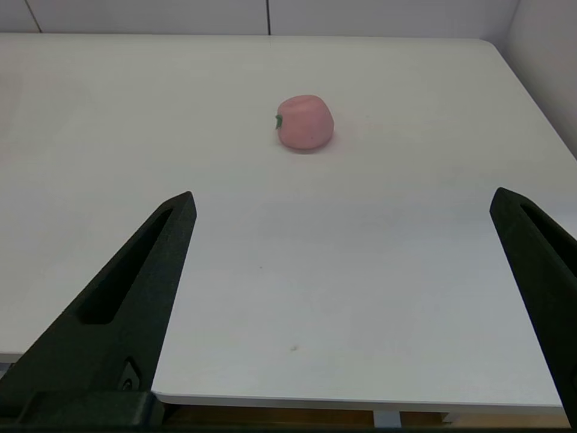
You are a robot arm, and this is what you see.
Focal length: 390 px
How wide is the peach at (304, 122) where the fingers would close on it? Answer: 6.1cm
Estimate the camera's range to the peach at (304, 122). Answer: 39.8cm
